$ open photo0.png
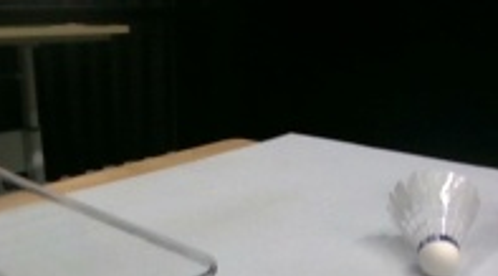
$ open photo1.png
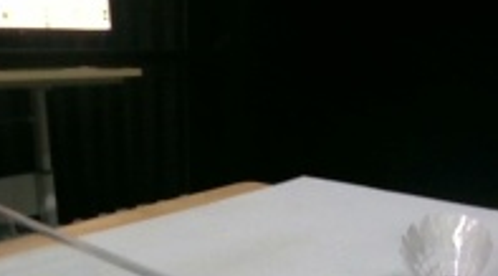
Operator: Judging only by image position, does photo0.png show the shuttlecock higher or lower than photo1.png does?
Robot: higher
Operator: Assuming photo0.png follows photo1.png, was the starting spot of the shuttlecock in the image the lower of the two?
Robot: yes
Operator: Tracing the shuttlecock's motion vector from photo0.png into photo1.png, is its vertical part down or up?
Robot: down
